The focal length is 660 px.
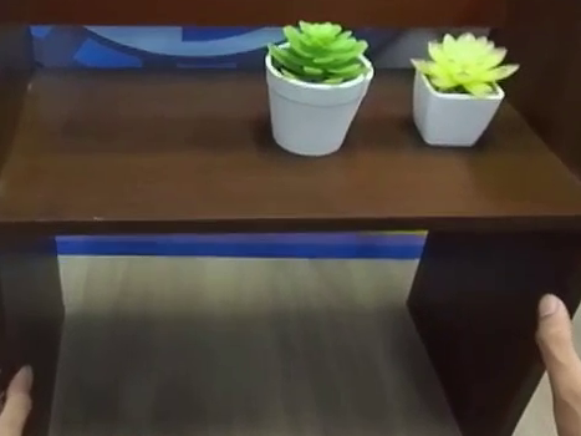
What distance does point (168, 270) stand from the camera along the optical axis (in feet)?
2.54

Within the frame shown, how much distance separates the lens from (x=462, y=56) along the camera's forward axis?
46.5cm

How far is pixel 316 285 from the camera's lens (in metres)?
0.78

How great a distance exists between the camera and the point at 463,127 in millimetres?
473

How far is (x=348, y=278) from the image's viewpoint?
2.624 ft

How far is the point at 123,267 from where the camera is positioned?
2.534 feet
